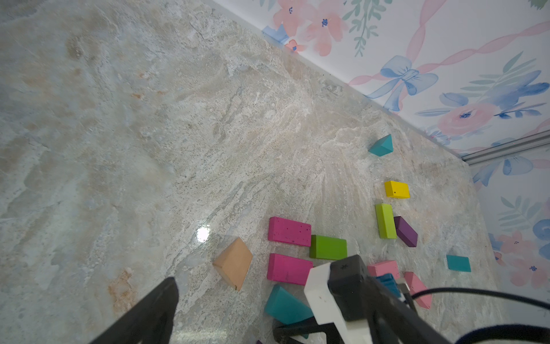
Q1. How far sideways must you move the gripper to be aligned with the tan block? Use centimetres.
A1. It's 3.9 centimeters to the left.

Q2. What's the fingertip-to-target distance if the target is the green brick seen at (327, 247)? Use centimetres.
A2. approx 20.5 centimeters

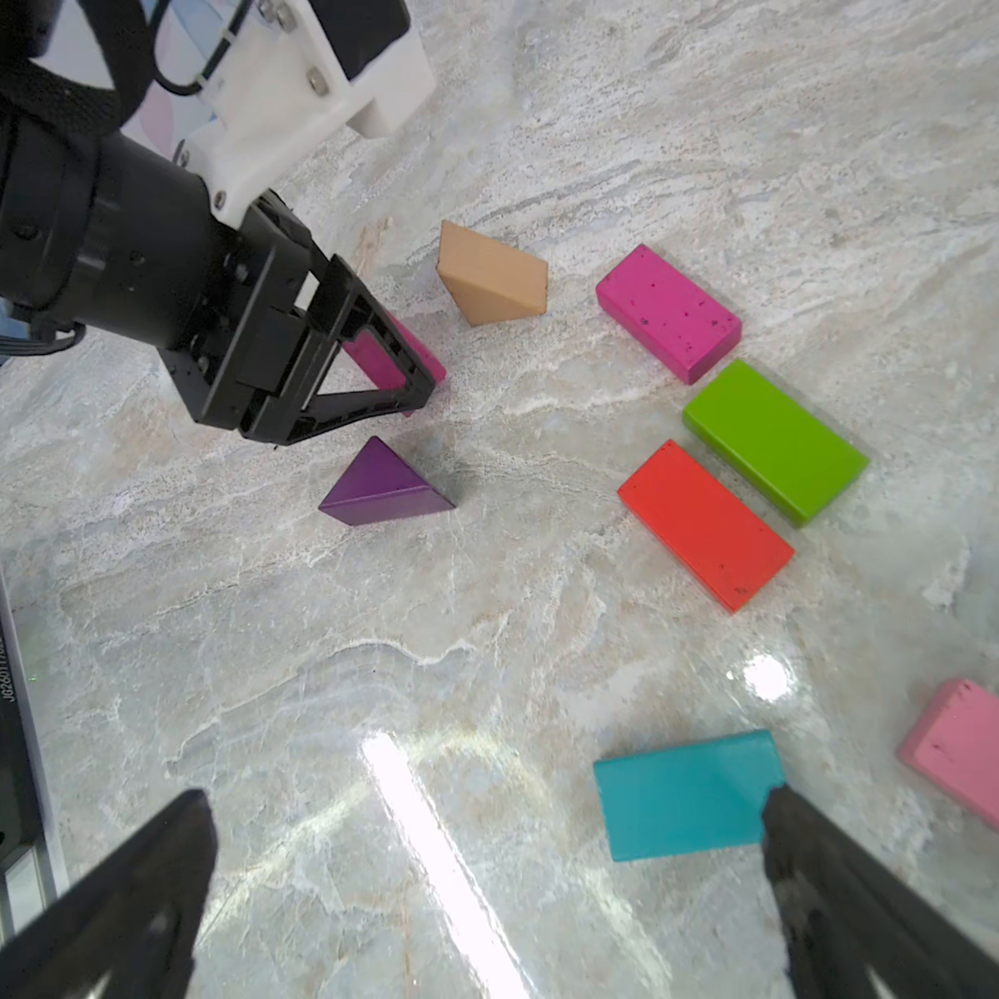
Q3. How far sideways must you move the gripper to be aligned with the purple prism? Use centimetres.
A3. It's 5.4 centimeters to the left.

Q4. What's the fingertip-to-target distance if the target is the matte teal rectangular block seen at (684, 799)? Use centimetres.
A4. approx 11.9 centimeters

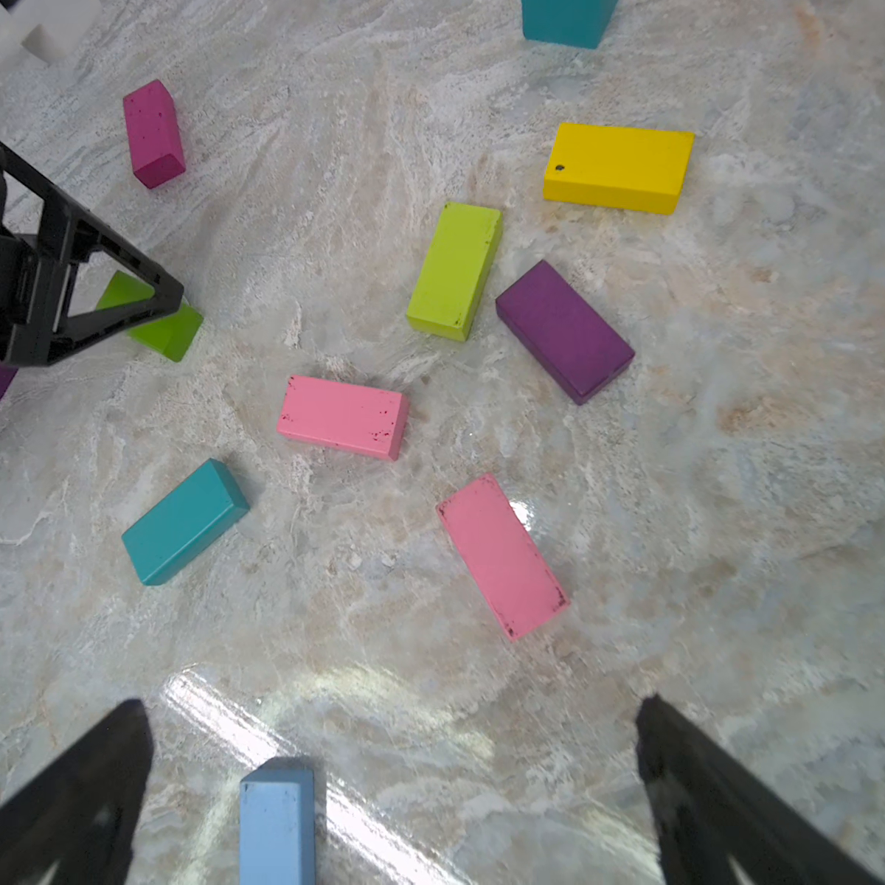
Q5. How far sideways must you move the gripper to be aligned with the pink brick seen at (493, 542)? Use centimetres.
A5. It's 3.7 centimeters to the right.

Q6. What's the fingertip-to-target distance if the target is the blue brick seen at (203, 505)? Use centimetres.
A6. approx 18.2 centimeters

